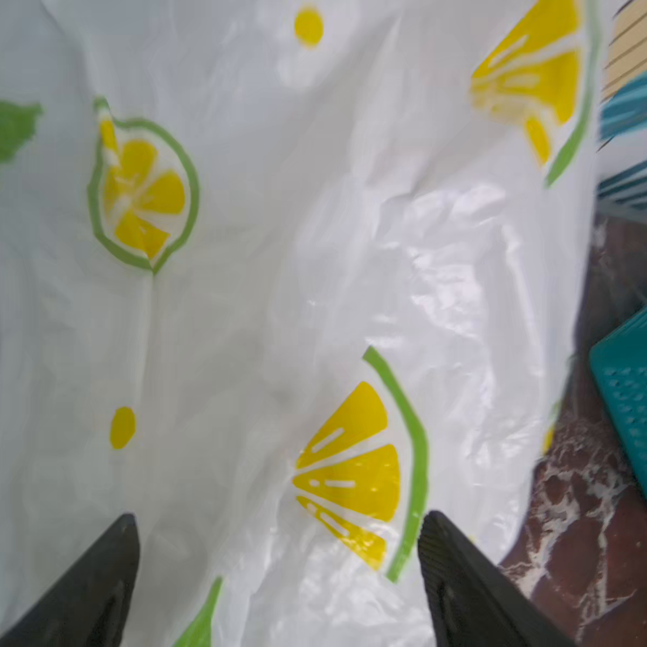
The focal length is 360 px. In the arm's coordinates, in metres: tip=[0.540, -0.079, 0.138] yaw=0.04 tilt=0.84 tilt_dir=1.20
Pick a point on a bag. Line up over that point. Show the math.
Bag: pixel (365, 119)
Where the gripper would land: (254, 512)
Offset right in the image ~ 0.022 m
Offset up in the image ~ 0.115 m
Image right, in the arm's axes = (cos(yaw), sin(yaw)) = (cos(0.04), sin(0.04)) = (0.999, 0.040)
Image up, in the arm's axes = (-sin(yaw), cos(yaw)) = (-0.040, 0.999)
Move = offset right * image right + offset up * image up = 0.022 * (0.999, 0.040) + 0.115 * (-0.040, 0.999) = (0.017, 0.116) m
New position = tip + move = (0.540, -0.079) + (0.017, 0.116) = (0.557, 0.037) m
Distance to move = sqrt(0.017**2 + 0.116**2) = 0.117 m
Lined up already (within 0.02 m)? 0.117 >= 0.02, so no
